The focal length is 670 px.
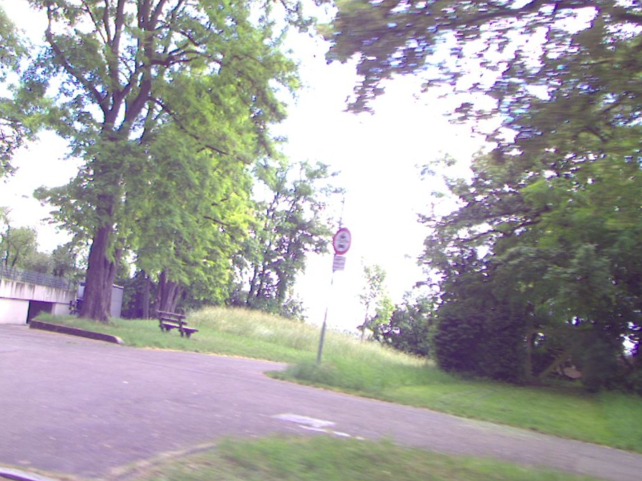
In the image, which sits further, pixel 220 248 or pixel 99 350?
pixel 220 248

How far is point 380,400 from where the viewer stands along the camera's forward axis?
12.1 m

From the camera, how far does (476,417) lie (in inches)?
463

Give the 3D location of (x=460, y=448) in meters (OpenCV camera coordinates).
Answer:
(1.63, 2.40, 8.26)

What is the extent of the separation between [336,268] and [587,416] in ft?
18.2

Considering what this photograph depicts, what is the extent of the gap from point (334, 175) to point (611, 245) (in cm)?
4224

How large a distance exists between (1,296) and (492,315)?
36.8m

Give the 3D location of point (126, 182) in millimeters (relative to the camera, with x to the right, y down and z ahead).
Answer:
(-5548, -1611, 18634)

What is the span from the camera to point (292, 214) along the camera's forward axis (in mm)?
59133

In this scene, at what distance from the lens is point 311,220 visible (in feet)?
193

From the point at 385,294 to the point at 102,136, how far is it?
93.7 ft

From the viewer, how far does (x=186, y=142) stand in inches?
782

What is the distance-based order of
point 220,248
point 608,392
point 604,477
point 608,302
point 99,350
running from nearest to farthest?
point 604,477, point 99,350, point 608,392, point 608,302, point 220,248

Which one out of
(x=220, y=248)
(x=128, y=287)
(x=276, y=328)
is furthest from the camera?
(x=128, y=287)

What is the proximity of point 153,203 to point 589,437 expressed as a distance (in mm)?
14546

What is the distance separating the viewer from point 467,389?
16.9 metres

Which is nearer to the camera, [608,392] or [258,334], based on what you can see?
[608,392]

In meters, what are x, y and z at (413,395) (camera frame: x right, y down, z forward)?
(1.73, 2.89, 13.24)

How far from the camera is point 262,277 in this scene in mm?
57421

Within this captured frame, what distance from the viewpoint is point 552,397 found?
1702 cm

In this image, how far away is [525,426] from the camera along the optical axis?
1150 cm

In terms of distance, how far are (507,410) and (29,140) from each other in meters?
31.4

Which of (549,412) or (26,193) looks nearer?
(549,412)
